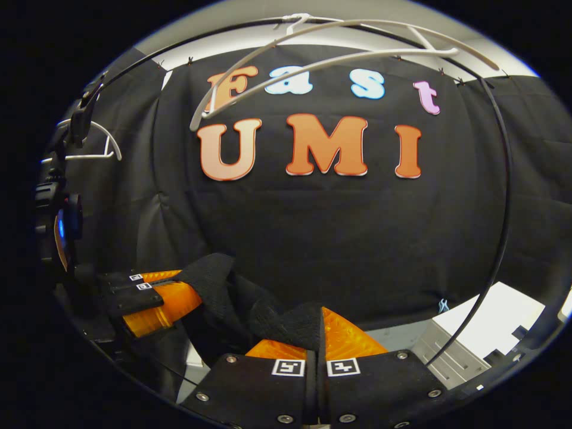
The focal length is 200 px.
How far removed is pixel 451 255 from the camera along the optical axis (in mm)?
886

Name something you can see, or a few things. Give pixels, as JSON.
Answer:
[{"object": "cloth", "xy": [282, 325]}]

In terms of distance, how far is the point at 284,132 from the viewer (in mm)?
804

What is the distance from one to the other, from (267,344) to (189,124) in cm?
106.5

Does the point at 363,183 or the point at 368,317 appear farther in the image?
the point at 368,317

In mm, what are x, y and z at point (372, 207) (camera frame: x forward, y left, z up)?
(862, -420, 43)

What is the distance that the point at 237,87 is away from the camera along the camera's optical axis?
0.760 m

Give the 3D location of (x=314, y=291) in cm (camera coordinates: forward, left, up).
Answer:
(99.7, -15.3, -49.8)

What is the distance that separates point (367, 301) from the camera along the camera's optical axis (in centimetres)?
100.8

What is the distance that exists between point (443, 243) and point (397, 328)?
0.777 metres

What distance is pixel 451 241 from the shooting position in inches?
34.07

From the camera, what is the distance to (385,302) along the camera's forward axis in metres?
1.008

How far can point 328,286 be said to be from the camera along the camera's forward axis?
3.234ft

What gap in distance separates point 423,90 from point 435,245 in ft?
3.657

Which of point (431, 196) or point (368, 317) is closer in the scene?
point (431, 196)

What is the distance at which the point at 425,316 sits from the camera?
1.002 metres

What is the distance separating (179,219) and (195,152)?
0.401m
